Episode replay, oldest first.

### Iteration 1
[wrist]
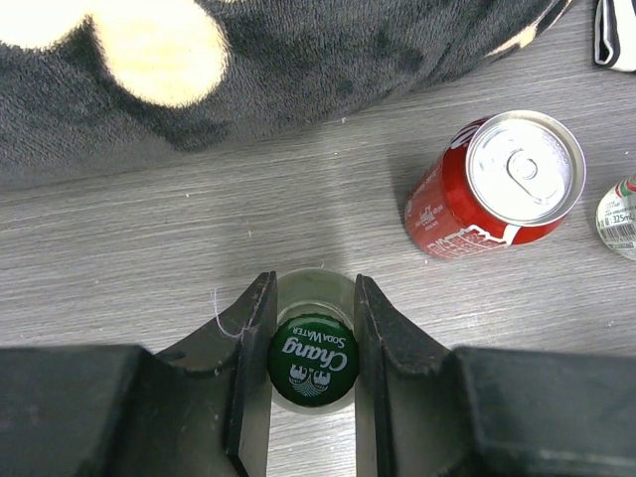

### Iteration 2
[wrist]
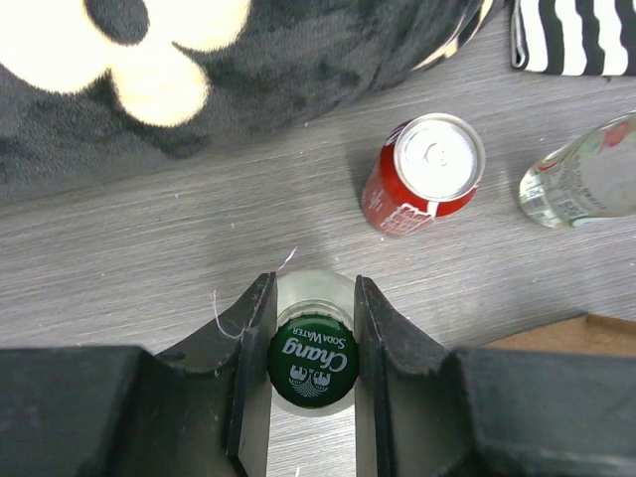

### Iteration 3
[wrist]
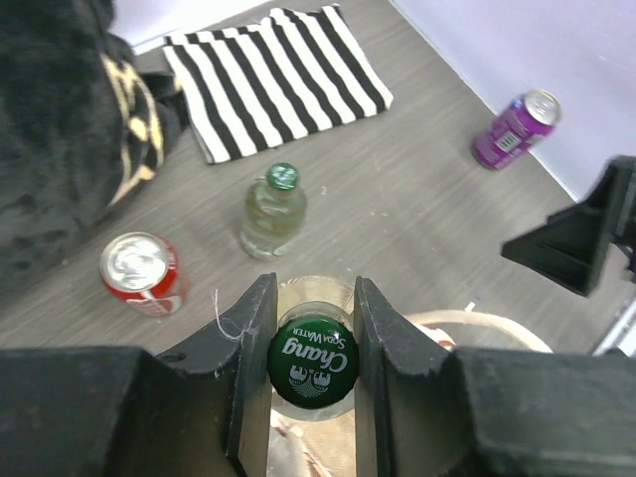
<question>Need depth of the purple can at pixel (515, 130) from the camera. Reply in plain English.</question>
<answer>That's 51.3 centimetres.</answer>
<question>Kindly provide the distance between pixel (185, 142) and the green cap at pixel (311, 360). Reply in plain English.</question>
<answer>Roughly 46.0 centimetres.</answer>
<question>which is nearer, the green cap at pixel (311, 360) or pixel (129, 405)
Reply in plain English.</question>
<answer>That's pixel (129, 405).</answer>
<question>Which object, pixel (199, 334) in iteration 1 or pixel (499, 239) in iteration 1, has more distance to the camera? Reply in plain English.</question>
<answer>Pixel (499, 239) in iteration 1 is deeper.</answer>
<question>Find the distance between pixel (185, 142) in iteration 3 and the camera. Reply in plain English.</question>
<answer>I'd estimate 50.3 centimetres.</answer>
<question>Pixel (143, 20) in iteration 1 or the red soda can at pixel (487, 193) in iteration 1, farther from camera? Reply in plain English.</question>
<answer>That's the red soda can at pixel (487, 193) in iteration 1.</answer>
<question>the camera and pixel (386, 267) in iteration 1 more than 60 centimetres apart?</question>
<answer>Nope.</answer>
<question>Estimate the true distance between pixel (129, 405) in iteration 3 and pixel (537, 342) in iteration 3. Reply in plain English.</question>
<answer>Roughly 25.4 centimetres.</answer>
